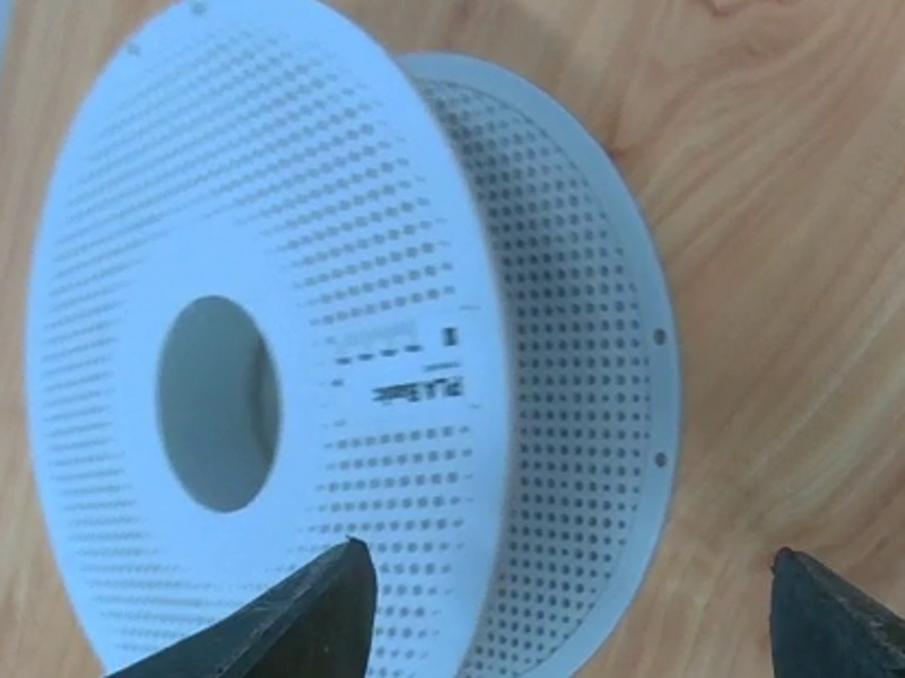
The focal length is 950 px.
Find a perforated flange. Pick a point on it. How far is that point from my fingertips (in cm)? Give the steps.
Where the fingertips would meet: at (569, 566), depth ≈ 14.9 cm
Perforated flange: at (571, 239), depth ≈ 24.1 cm
Forward = object depth - fingertip depth = 24.1 - 14.9 = 9.2 cm
Right of the fingertips ≈ 0.0 cm
Down from the fingertips ≈ -7.2 cm
Straight-line distance = √(forward² + right² + down²) = √(9.2² + 0.0² + (-7.2)²) = 11.7 cm
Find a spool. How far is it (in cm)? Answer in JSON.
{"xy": [353, 335], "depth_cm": 20.3}
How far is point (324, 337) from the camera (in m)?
0.21
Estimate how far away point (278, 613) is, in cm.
10.9
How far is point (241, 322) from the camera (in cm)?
24.6
